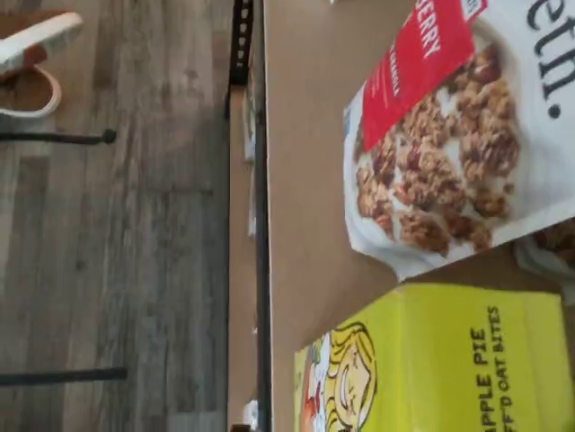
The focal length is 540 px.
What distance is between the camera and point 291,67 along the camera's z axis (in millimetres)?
357

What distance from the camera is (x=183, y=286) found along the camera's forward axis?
1025 millimetres

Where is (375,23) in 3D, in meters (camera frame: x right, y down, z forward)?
(0.056, -0.141, 0.381)

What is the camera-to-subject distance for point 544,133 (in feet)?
0.622

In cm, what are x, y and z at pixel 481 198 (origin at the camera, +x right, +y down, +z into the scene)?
(7.5, -1.1, 21.9)

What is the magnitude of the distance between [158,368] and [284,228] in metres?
0.736

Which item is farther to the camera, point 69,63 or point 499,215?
point 69,63

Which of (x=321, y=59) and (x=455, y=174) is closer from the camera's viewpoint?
(x=455, y=174)

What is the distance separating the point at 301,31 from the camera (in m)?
0.369

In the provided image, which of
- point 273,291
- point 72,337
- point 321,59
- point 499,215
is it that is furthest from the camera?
point 72,337

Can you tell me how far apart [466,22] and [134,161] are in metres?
0.967

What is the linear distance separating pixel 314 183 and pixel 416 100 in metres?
0.097

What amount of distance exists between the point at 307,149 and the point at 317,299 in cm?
9.4

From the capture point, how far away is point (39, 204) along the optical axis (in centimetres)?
104.1

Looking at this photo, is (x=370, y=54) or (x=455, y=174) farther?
(x=370, y=54)

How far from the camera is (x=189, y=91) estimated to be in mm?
1186

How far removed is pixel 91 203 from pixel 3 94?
26.5 centimetres

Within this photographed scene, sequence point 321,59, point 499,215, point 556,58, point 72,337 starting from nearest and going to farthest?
point 556,58 < point 499,215 < point 321,59 < point 72,337

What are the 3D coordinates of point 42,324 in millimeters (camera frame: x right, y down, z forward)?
(-445, 173, 962)

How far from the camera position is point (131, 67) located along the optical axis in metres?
1.186

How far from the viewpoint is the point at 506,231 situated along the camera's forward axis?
22.1 cm

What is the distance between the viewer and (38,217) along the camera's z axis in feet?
3.383

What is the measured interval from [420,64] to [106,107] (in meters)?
1.015
